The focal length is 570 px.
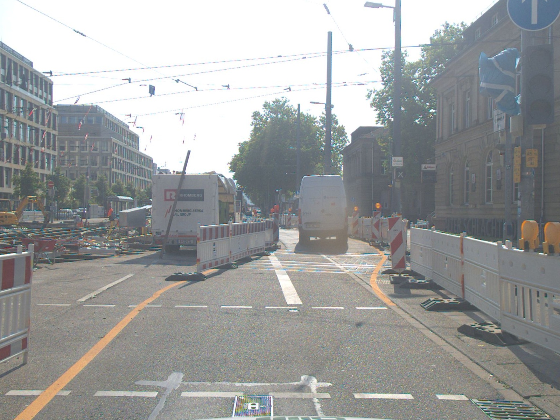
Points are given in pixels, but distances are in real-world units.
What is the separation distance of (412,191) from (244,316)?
216ft

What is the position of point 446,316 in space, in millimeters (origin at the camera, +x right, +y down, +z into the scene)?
(2335, 1421, 7993)

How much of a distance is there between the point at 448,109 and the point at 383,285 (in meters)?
30.5

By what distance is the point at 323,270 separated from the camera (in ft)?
44.6

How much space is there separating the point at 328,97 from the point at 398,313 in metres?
33.2

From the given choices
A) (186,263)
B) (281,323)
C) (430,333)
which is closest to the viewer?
(430,333)

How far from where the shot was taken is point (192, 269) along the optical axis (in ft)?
44.4

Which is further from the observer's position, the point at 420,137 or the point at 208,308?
the point at 420,137

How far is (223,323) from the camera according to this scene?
740 cm

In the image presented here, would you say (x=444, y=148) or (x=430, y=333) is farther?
(x=444, y=148)

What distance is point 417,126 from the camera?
6053cm

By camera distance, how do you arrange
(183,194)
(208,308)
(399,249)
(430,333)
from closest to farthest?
(430,333), (208,308), (399,249), (183,194)

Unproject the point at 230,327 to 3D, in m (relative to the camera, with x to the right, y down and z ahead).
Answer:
(-0.63, 1.43, 7.21)

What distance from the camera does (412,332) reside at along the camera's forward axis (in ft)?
23.0

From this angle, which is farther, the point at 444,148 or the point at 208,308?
the point at 444,148

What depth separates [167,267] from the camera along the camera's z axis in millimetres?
14137

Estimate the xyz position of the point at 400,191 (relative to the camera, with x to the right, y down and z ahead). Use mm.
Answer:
(14647, -2164, 68626)

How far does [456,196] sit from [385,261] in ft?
70.5

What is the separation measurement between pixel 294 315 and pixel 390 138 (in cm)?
5952

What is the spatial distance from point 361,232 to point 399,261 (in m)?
16.9

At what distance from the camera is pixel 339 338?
670 centimetres

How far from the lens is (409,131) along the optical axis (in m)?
57.5

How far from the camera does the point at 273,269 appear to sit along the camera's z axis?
13.7 meters
